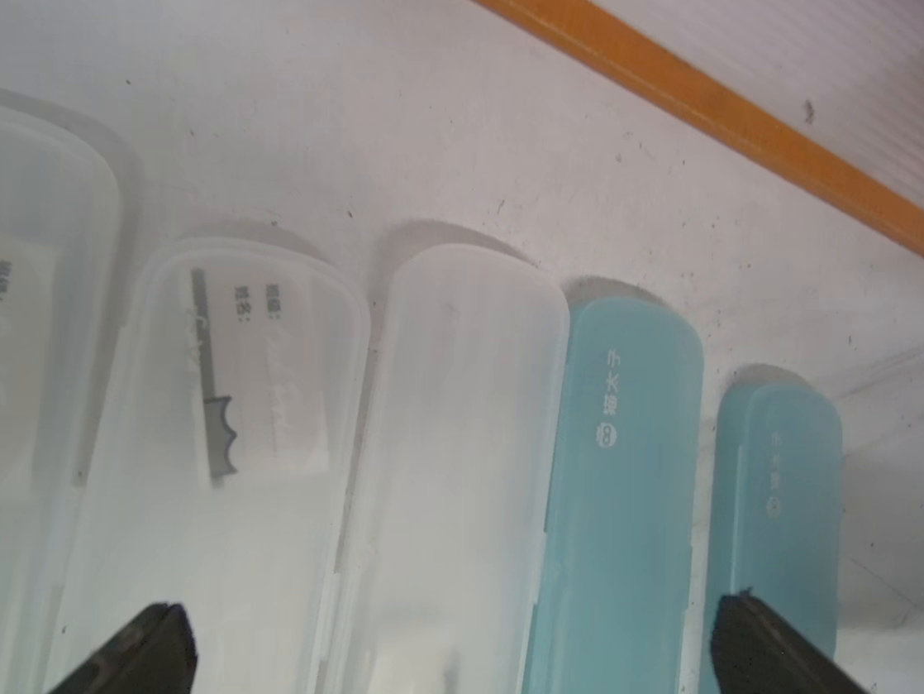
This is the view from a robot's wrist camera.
[INFO] camera range to the teal case near (x=620, y=495) (inches): 9.4
[INFO] the teal case near (x=620, y=495) L/R: right
